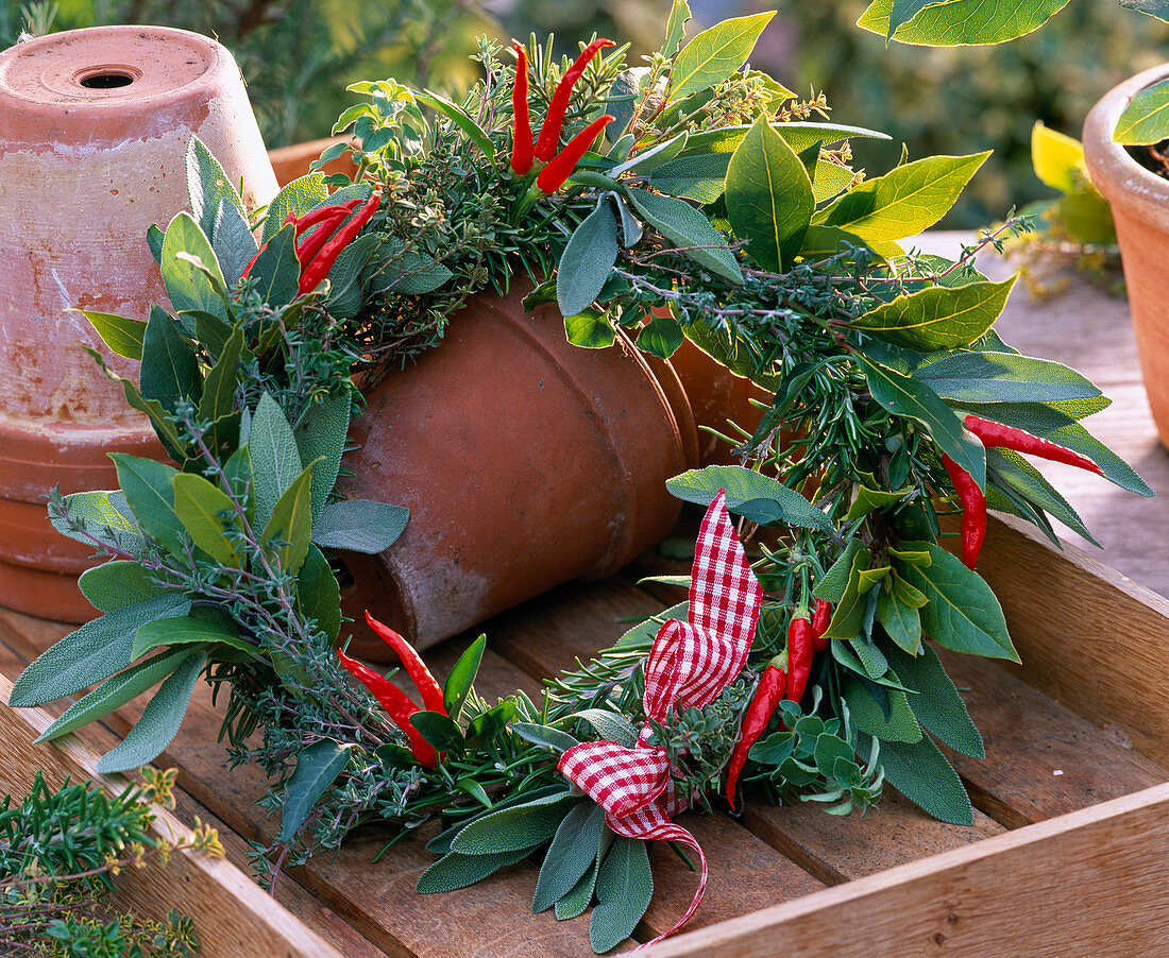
wondering how long the cluster of chili peppers located at (780, 684) is
I need it in cm. Digits only.
Answer:
7.6
Tell me how wide the red chili pepper located at (758, 717) is. I need it in cm. Digits only.
Answer:
0.9
What is the true 3D distance from the gingham ribbon bow located at (677, 687) to the cluster of chili peppers located at (780, 684)? I need it in cm. Digits only.
Answer:
3.5
